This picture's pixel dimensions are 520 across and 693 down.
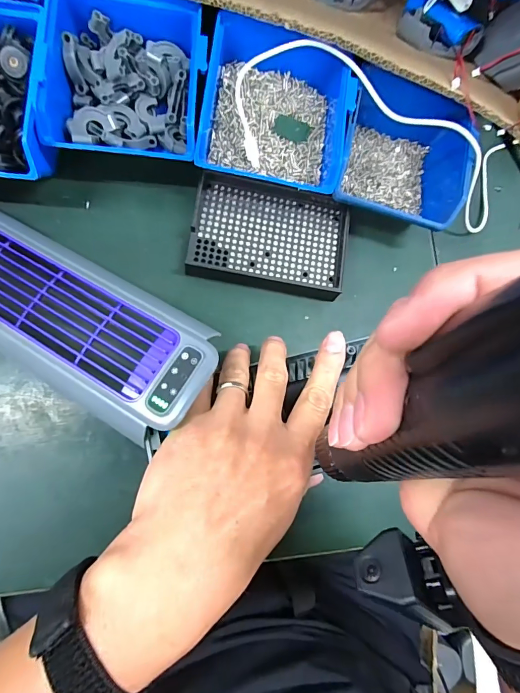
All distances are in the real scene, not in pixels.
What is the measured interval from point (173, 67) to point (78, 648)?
40.3cm

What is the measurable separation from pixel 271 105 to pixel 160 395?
0.945ft

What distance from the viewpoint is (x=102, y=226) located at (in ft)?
1.089

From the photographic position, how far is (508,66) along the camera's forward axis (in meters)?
0.341

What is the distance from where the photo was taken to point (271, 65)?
1.143 ft

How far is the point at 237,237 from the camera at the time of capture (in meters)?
0.331

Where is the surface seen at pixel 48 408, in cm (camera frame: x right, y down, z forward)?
(-16.4, 4.8, 29.5)

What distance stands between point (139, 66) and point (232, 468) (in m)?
0.345

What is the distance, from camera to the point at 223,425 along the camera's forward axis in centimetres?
21.6

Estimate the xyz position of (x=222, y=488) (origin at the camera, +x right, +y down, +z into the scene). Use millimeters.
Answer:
(-19, 73, 196)

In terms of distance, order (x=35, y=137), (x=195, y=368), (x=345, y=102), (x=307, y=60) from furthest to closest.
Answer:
1. (x=307, y=60)
2. (x=345, y=102)
3. (x=35, y=137)
4. (x=195, y=368)

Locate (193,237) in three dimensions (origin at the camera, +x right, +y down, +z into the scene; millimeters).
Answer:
(-57, -92, 323)

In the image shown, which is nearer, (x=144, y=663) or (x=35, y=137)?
(x=144, y=663)

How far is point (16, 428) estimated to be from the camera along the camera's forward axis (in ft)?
0.950

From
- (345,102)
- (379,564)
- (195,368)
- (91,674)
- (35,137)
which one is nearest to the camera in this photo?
(91,674)

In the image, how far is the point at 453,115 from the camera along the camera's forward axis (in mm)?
328

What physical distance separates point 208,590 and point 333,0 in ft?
1.620

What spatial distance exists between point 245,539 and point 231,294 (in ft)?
0.652

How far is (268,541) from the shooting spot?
20.0 cm

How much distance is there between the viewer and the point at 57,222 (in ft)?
1.058

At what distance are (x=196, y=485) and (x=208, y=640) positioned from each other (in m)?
0.235

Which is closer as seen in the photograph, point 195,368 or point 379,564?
point 379,564

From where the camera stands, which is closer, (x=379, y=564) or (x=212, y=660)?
(x=379, y=564)
